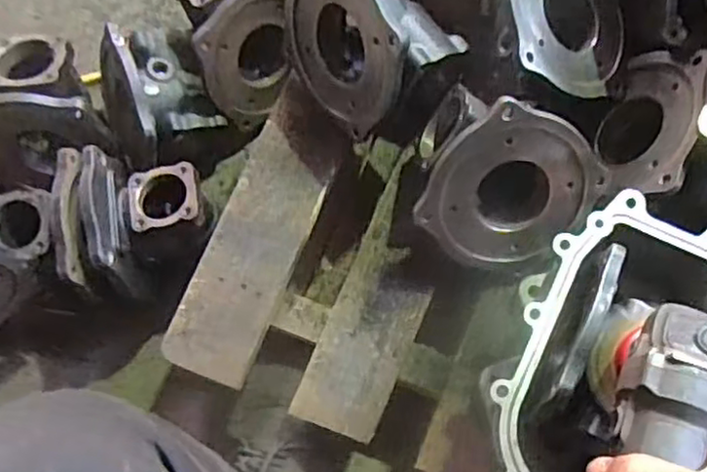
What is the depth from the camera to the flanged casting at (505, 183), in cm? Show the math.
Edge pixels: (440, 249), (576, 129)
Actual size across the line of sight ≈ 18.3 cm
Size in pixels = sqrt((576 - 440)^2 + (249 - 129)^2) = 181 px
Focal length ≈ 680 px
Distance = focal length * actual size / size in pixels = 680 * 18.3 / 181 = 68.8 cm
